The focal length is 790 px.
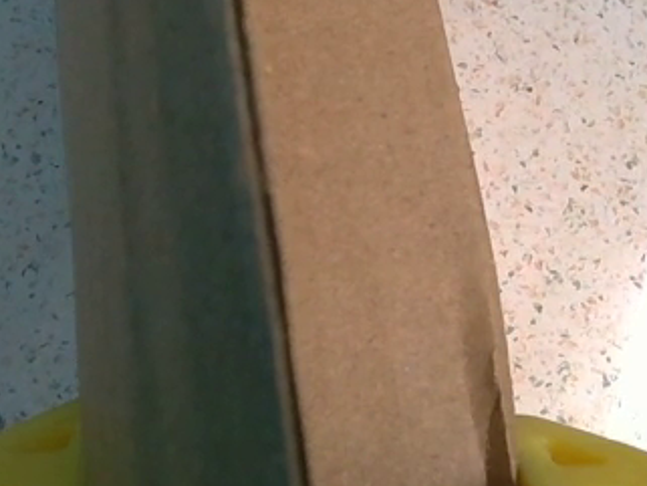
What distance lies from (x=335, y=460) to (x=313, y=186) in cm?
2.3

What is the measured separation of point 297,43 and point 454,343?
0.032 metres

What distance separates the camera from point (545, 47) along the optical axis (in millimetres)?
288

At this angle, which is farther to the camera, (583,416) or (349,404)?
(583,416)

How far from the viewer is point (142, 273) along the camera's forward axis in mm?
69

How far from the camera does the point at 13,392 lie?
234mm

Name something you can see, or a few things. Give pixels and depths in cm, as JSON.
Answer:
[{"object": "box", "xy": [325, 83], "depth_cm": 7.2}]

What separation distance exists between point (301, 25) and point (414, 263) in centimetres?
2.5

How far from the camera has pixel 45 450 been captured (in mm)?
81

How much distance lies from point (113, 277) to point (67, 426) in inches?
0.86

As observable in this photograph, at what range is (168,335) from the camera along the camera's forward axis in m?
0.067

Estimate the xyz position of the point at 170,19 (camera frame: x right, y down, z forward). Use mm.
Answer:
(-14, -20, 70)

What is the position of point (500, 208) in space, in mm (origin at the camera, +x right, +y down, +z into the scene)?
(60, -12, 267)

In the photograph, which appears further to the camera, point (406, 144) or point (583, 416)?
point (583, 416)

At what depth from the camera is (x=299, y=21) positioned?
0.234ft

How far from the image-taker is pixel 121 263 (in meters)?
0.072

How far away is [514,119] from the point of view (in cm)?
27.7
